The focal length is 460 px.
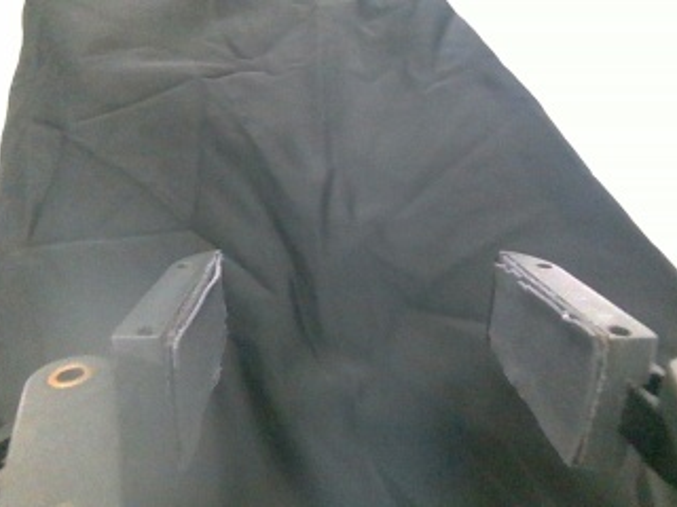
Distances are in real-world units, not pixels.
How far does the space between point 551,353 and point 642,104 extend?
0.165 metres

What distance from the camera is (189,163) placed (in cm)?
17.8

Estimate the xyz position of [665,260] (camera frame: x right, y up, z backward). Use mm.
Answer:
(107, -2, -155)

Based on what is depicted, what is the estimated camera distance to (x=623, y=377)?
71 millimetres

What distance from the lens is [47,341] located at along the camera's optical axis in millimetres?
143

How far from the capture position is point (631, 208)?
0.563ft

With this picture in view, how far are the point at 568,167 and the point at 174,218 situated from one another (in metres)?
0.148

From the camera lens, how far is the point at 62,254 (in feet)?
0.534

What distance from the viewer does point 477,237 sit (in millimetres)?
161

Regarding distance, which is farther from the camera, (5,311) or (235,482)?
(5,311)

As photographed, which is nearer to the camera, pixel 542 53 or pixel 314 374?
pixel 314 374

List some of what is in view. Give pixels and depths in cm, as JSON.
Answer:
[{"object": "dark fabric", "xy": [293, 159], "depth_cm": 17.6}]

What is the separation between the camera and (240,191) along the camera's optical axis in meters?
0.172

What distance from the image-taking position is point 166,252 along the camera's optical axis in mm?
163

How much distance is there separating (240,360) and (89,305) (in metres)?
0.059

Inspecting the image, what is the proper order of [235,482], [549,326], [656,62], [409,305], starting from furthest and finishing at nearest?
1. [656,62]
2. [409,305]
3. [235,482]
4. [549,326]

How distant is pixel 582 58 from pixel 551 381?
0.611 feet

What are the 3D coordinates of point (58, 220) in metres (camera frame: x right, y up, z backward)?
(-0.107, 0.013, -0.170)
